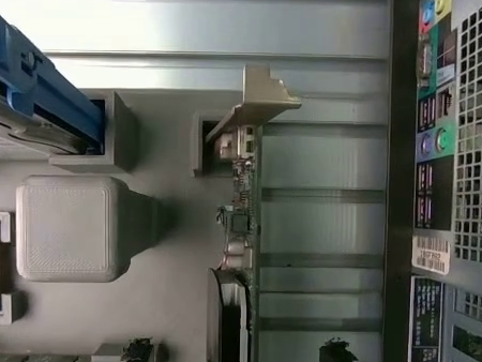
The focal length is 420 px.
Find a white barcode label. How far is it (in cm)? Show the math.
Pixel: (430, 250)
Edge pixels: (431, 237), (431, 270)
Apparent span = 270 - 237 = 33 px
Actual span: about 1.8 cm
Depth = focal length * actual span / apparent span = 420 * 1.8 / 33 = 22.9 cm
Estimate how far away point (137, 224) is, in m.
0.16
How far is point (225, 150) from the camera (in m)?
0.19
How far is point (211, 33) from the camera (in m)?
0.25
